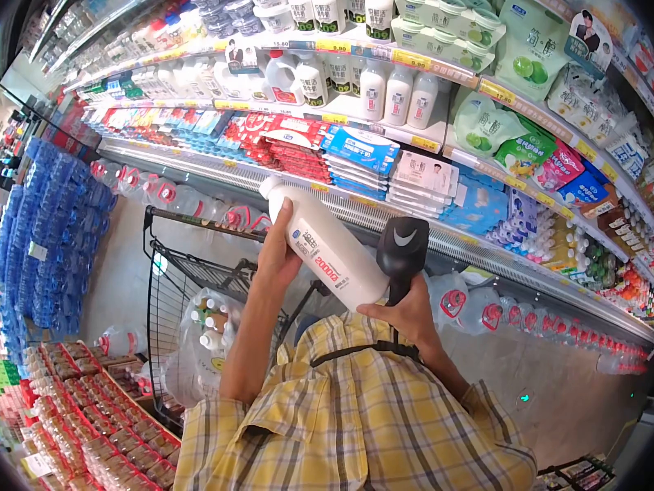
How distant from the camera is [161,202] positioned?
1.200 metres

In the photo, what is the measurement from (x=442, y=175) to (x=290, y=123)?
57.4cm

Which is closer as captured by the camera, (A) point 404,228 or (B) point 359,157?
(A) point 404,228

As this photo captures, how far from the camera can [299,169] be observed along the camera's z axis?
41.75 inches

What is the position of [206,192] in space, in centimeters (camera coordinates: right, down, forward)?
(-77.6, -34.0, 145.9)

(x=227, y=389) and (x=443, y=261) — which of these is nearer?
(x=227, y=389)

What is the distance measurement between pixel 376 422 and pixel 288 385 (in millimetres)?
150

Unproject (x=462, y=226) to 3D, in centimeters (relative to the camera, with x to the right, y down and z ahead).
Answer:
(58.2, -7.9, 96.5)

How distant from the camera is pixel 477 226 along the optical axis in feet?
3.047

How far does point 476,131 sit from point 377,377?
0.709 meters

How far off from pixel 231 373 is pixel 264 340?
0.084m

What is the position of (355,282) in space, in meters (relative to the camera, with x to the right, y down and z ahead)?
(0.041, 0.052, 0.355)

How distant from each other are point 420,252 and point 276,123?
2.455 ft

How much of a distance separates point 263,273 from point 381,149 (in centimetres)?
60.9

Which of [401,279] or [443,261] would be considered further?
[443,261]

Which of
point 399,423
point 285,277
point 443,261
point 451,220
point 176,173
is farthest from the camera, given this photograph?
point 176,173

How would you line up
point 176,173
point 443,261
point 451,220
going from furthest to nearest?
point 176,173, point 443,261, point 451,220

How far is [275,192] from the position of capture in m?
0.382

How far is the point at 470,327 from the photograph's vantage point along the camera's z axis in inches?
41.18

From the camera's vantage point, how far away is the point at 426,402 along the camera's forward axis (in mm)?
257

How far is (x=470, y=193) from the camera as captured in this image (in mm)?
813

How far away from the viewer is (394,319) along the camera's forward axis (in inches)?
13.33

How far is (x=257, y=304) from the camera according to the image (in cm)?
36.5
